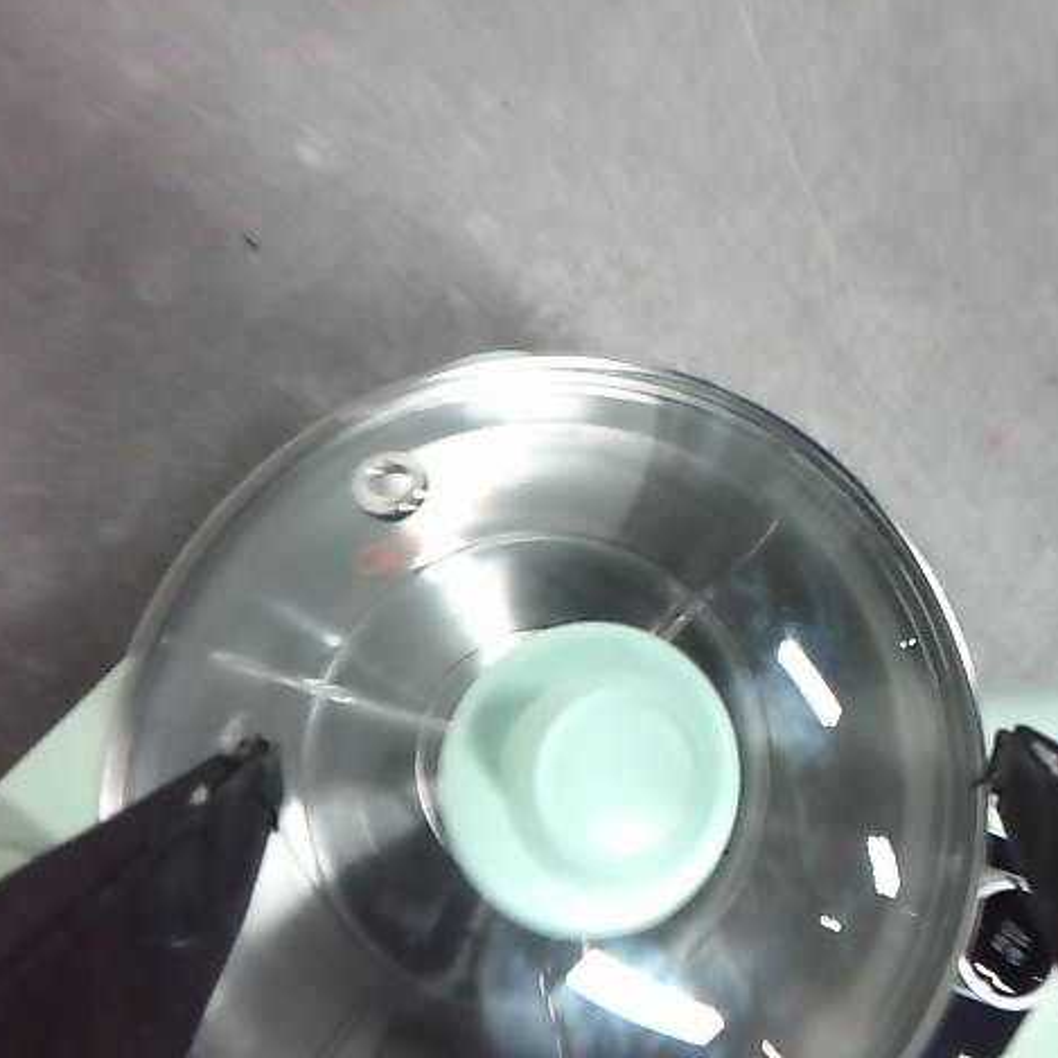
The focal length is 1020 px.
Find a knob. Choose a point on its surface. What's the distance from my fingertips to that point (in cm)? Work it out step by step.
Where the fingertips would meet: at (648, 763), depth: about 12.3 cm
Knob: at (587, 774), depth: about 14.4 cm
Ahead = object depth - fingertip depth = 14.4 - 12.3 = 2.1 cm
Right of the fingertips: about -0.8 cm
Down from the fingertips: about 0.6 cm
Total distance = sqrt(ahead^2 + right^2 + down^2) = sqrt(2.1^2 + (-0.8)^2 + 0.6^2) = 2.3 cm
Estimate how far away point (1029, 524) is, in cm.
37.7
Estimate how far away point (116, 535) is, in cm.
31.4
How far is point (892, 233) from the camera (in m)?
0.392
